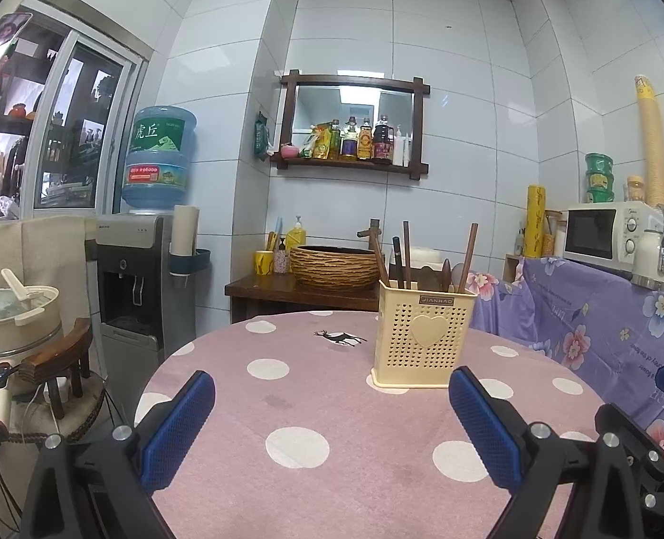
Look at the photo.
What's the distance to the surface at x=537, y=243 from the camera position in inches? Tell me briefly.

From the lens, the surface at x=537, y=243 is about 44.6 inches away.

What's the distance to the surface at x=386, y=480 from the camera position in inches? Tell me briefly.

From the lens, the surface at x=386, y=480 is about 8.8 inches away.

What's the distance to the surface at x=537, y=151 from the camera position in inches? Tell me briefly.

From the lens, the surface at x=537, y=151 is about 50.1 inches away.

What's the distance to the surface at x=452, y=115 from the camera position in inches? Tell me briefly.

From the lens, the surface at x=452, y=115 is about 51.3 inches away.

